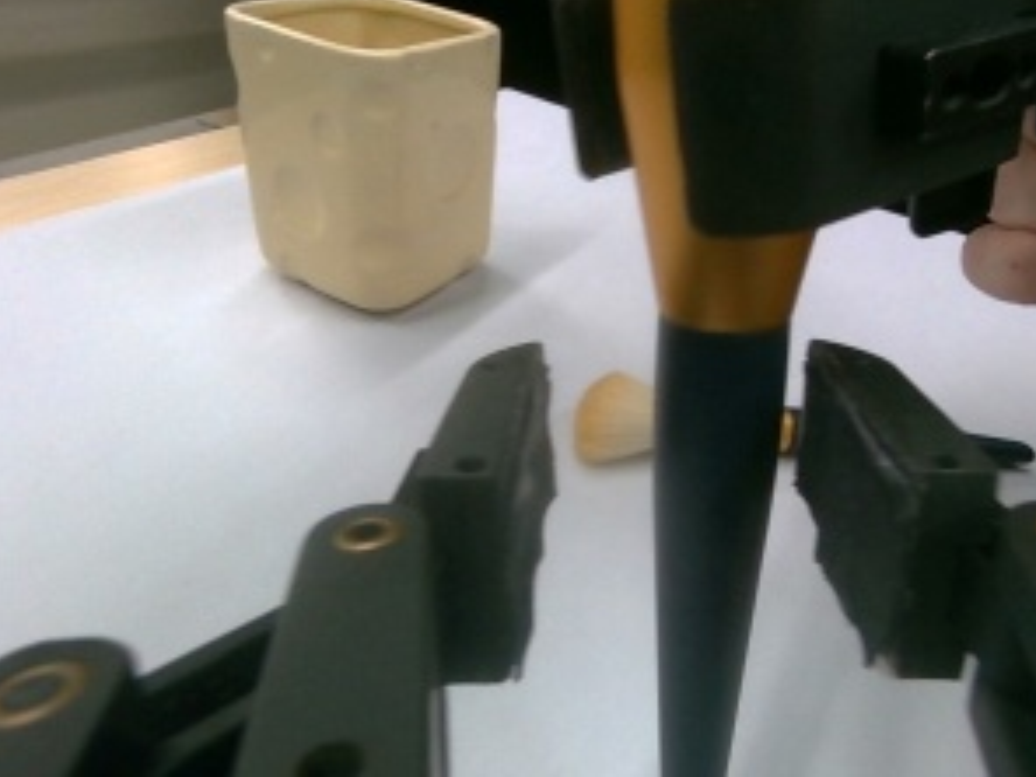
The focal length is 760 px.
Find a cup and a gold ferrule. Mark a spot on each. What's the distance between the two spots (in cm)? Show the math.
Cup: pixel (369, 68), depth ≈ 25.5 cm
Gold ferrule: pixel (729, 278), depth ≈ 8.9 cm
Offset in the image plane ≈ 12.8 cm
Depth offset = 25.5 - 8.9 = 16.6 cm
Total distance = √(offset in the image plane² + depth offset²) = √(12.8² + 16.6²) = 21.0 cm
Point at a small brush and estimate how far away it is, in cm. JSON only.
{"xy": [614, 411], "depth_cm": 25.9}
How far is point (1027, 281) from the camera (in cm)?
15.0
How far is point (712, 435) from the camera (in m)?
0.100
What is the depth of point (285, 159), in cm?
28.3
